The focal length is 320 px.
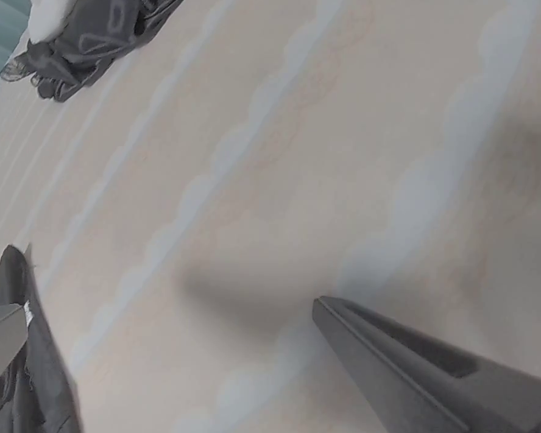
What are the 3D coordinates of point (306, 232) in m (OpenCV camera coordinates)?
(0.012, 0.005, 0.112)

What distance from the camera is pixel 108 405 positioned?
0.134 m

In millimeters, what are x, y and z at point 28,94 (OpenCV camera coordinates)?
(-388, -193, 386)

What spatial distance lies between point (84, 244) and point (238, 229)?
117 mm

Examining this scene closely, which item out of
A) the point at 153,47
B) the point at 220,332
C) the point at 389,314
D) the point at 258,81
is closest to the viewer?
the point at 389,314

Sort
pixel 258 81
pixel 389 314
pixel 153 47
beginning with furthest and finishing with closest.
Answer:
pixel 153 47, pixel 258 81, pixel 389 314

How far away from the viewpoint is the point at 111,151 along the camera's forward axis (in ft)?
0.627

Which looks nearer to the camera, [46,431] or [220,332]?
[220,332]

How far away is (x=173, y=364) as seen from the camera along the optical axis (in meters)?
0.124

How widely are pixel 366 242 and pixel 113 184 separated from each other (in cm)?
15.1

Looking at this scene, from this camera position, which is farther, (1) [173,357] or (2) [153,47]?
(2) [153,47]

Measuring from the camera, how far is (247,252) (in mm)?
122

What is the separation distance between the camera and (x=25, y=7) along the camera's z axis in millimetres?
917

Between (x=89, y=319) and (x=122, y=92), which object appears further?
(x=122, y=92)

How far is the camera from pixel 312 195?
4.51 inches

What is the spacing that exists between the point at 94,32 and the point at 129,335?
0.767 ft

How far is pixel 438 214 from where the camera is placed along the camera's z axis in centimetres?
9.3

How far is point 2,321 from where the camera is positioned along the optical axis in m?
0.065

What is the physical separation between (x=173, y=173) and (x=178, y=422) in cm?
11.3

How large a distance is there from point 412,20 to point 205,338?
0.468 ft

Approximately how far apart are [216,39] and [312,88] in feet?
0.260

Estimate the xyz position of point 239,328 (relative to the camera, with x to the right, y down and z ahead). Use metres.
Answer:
(-0.010, 0.040, 0.115)

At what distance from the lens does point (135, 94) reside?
0.194 meters
